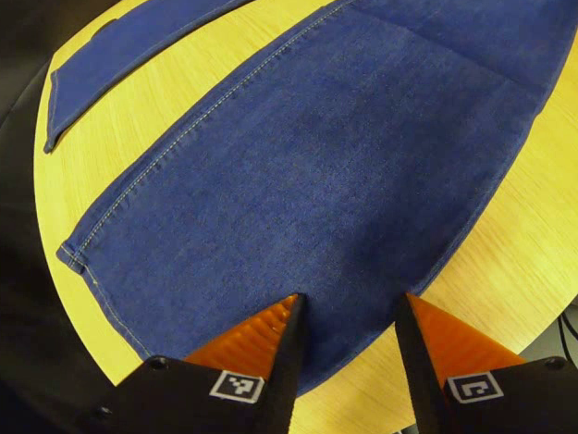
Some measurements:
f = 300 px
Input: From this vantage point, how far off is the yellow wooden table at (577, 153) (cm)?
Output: Around 12.1 cm
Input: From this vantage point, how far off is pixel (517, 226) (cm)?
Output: Around 12.7 cm
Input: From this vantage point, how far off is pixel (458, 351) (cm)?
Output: Around 8.4 cm
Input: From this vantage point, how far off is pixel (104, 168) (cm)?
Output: Around 21.1 cm
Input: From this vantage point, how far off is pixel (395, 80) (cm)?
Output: Around 16.2 cm
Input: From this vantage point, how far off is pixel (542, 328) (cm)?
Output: Around 11.2 cm
